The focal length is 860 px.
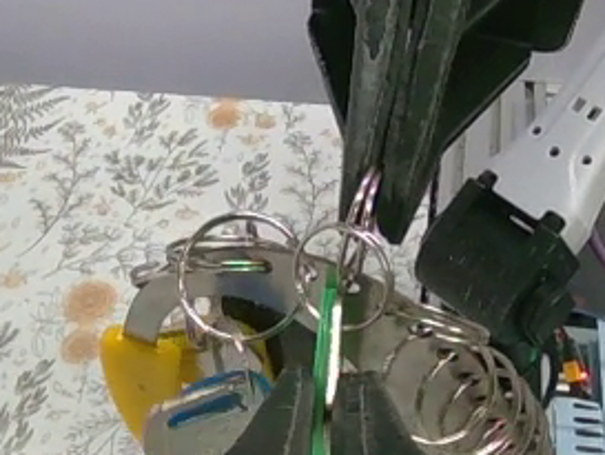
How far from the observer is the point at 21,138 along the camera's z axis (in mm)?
772

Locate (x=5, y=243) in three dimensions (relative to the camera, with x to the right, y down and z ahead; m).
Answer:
(-0.232, 0.013, 0.687)

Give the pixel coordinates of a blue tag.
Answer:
(209, 411)

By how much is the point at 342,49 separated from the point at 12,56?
0.753m

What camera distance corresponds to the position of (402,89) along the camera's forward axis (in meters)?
0.144

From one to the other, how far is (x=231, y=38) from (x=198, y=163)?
14.8cm

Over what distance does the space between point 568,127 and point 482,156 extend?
249 millimetres

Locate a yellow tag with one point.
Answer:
(142, 371)

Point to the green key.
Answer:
(326, 342)

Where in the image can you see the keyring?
[260, 271]

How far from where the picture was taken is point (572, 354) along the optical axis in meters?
0.595

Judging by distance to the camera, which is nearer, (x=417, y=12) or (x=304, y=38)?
(x=417, y=12)

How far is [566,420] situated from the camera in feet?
1.810

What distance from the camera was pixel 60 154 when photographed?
2.478 feet

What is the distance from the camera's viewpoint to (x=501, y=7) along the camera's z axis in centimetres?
19.1

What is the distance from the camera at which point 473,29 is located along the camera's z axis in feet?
0.631

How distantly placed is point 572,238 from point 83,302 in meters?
0.357

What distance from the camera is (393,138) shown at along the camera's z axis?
0.468 ft

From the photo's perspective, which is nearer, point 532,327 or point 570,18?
point 570,18

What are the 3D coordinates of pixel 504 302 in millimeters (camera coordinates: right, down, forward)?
(111, 42, 467)

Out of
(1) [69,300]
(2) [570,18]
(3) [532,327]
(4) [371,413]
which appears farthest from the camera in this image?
(1) [69,300]
